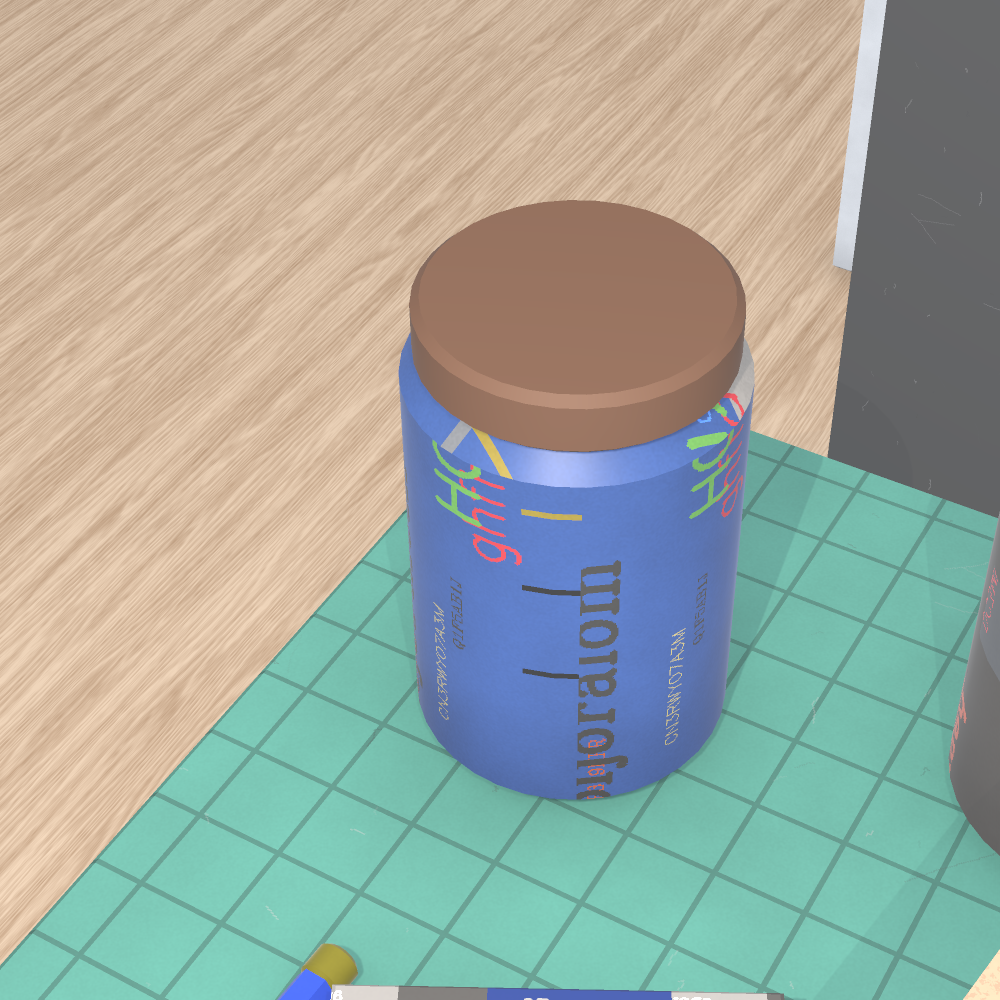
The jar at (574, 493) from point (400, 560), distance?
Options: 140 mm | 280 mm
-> 140 mm
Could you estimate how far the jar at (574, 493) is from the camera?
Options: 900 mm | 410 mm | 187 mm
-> 410 mm
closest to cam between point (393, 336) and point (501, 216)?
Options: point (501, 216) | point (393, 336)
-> point (501, 216)
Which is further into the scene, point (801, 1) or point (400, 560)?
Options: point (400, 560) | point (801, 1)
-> point (801, 1)
